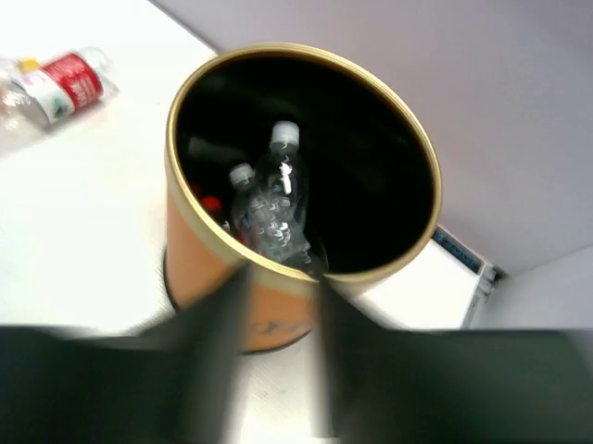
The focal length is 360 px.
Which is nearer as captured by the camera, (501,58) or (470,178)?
(501,58)

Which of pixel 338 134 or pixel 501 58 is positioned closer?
pixel 338 134

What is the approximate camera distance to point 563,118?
43.4 centimetres

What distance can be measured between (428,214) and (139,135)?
0.439 metres

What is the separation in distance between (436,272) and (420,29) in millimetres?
359

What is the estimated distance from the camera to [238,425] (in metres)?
0.406

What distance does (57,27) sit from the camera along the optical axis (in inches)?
22.84

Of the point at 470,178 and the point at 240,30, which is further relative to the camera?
the point at 240,30

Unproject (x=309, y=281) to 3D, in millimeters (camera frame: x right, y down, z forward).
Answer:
(8, 34, 228)

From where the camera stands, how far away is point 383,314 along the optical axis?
0.525 metres

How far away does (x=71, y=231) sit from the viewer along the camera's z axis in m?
0.446

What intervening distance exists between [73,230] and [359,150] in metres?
0.360

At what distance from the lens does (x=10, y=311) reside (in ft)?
1.279

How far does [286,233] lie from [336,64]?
170 millimetres

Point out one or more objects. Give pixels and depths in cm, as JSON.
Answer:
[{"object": "bin", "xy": [199, 268], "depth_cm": 28.3}]

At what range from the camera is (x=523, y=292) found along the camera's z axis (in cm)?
57.5

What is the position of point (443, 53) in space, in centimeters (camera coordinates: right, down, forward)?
(18.8, -22.4, 46.0)

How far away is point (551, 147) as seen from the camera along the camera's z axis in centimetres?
46.3
